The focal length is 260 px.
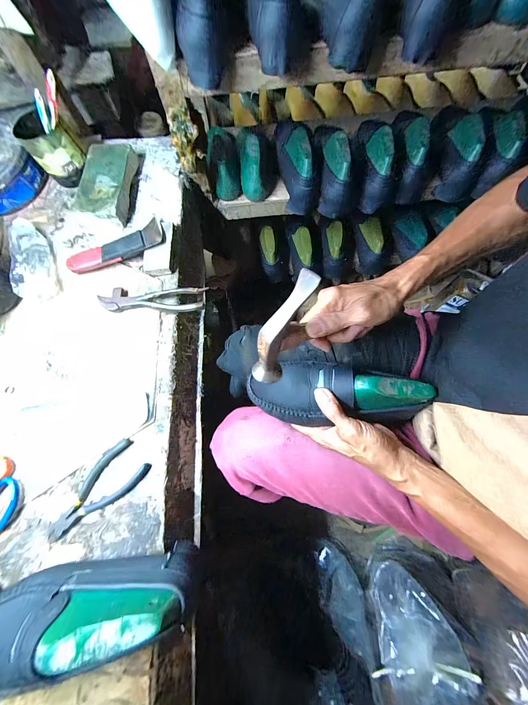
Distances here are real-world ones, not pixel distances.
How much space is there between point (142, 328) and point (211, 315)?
63.2 centimetres

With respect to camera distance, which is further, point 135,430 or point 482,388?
point 135,430

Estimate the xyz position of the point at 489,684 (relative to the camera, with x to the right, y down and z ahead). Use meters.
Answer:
(0.391, 0.574, 0.443)

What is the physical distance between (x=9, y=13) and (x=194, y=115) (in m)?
0.30

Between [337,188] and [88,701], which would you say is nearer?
[88,701]

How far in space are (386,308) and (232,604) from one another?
2.837 feet

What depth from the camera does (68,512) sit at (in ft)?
1.15

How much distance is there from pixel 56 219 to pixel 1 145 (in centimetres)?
17.5

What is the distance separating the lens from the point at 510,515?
25.9 centimetres

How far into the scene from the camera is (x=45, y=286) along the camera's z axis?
1.484 ft

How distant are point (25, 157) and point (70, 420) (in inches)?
20.39

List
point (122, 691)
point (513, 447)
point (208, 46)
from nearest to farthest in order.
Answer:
1. point (513, 447)
2. point (122, 691)
3. point (208, 46)

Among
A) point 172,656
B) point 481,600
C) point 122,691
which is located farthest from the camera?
point 481,600

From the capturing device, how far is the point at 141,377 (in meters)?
0.41

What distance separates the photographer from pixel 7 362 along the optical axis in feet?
1.40

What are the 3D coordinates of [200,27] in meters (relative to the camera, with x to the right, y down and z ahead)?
(-0.085, -0.439, 0.346)

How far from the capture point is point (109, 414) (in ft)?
1.29

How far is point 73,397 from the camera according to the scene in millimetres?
401

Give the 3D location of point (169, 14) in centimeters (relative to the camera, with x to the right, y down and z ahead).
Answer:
(-13.2, -47.0, 35.6)

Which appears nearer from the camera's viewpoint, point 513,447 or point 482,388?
point 513,447

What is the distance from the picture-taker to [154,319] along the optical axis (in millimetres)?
437

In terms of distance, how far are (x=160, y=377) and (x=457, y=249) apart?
1.447 feet

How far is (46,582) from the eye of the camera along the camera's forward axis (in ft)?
0.96
